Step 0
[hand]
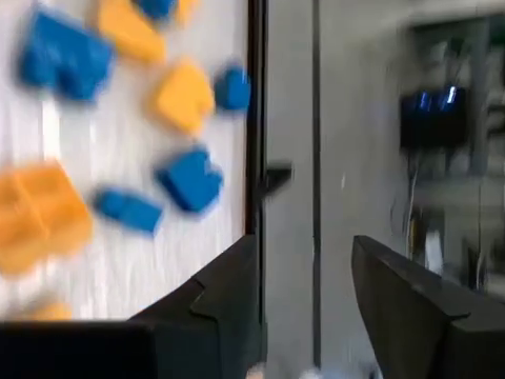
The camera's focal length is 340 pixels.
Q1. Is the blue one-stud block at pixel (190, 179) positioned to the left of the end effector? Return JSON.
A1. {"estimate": true}

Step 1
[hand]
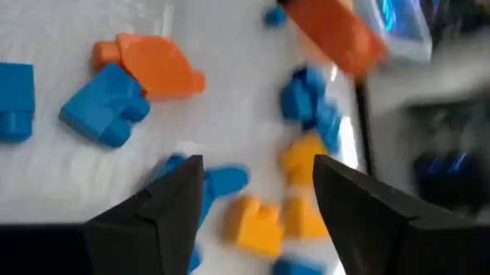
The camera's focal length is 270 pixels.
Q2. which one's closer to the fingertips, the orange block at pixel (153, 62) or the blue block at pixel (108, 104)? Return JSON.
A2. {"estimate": "blue block"}

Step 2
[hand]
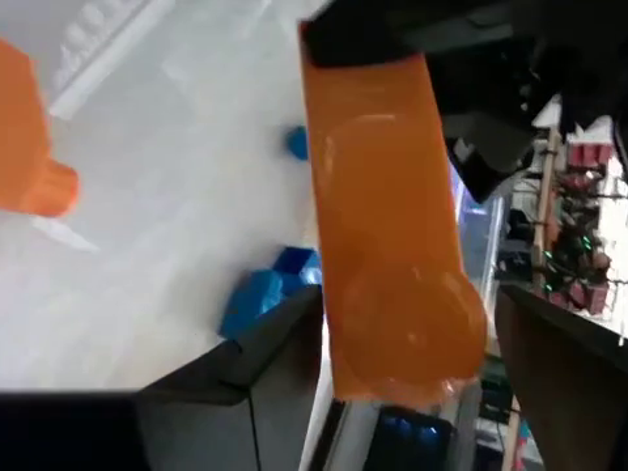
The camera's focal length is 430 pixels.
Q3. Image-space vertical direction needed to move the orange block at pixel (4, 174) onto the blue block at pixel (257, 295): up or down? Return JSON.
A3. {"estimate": "down"}

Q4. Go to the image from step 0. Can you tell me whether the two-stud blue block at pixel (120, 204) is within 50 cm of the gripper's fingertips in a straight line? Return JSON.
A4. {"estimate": true}

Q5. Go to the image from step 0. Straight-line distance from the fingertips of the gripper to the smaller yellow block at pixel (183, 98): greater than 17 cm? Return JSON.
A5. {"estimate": true}

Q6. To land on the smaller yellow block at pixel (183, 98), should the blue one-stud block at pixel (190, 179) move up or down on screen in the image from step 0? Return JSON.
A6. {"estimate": "up"}

